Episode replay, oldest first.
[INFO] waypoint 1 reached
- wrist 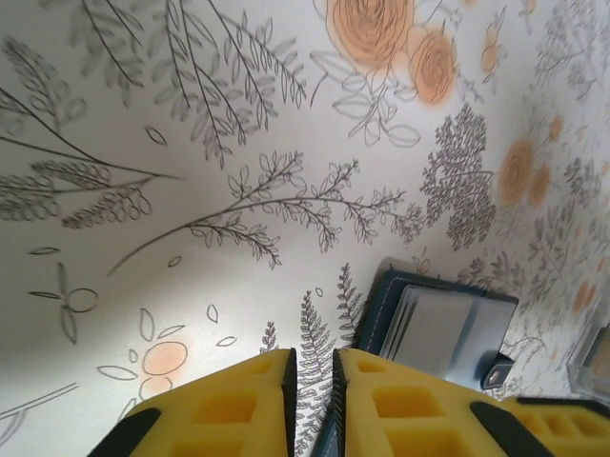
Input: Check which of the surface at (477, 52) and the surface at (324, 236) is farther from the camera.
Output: The surface at (477, 52).
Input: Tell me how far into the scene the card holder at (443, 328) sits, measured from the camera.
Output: 188 millimeters.
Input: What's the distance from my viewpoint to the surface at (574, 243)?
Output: 328 millimeters.
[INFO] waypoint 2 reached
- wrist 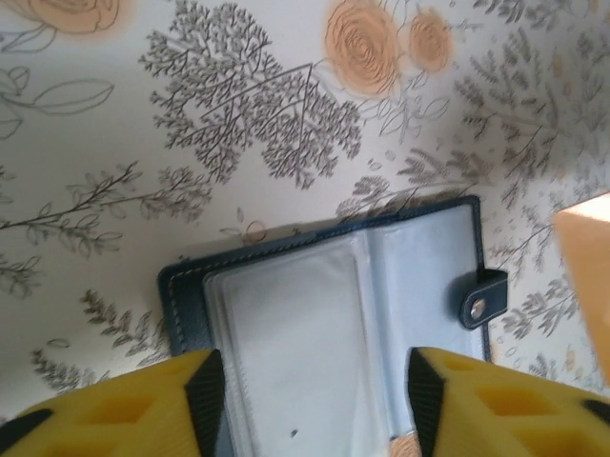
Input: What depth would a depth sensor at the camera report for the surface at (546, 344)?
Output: 244 millimeters.
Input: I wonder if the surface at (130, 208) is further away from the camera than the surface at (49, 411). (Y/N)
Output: Y.
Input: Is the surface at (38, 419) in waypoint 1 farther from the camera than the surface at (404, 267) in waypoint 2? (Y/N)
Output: N.
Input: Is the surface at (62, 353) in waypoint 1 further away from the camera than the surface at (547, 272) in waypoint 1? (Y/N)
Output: N.
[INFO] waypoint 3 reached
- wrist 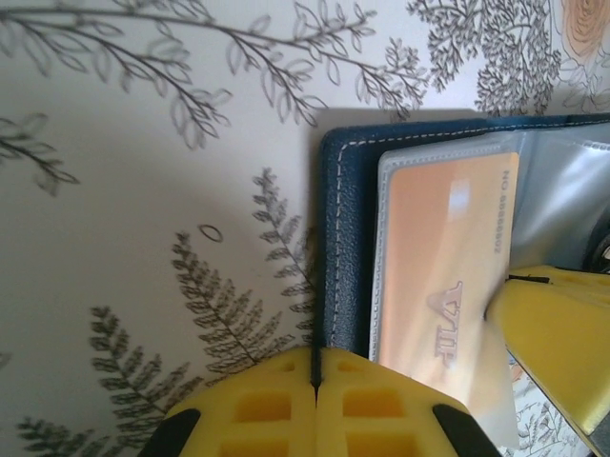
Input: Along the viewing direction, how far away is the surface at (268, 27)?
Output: 65 millimeters.
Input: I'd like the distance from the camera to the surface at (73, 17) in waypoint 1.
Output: 75 millimeters.
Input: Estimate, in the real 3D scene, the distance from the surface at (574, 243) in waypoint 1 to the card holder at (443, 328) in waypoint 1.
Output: 222 millimeters.
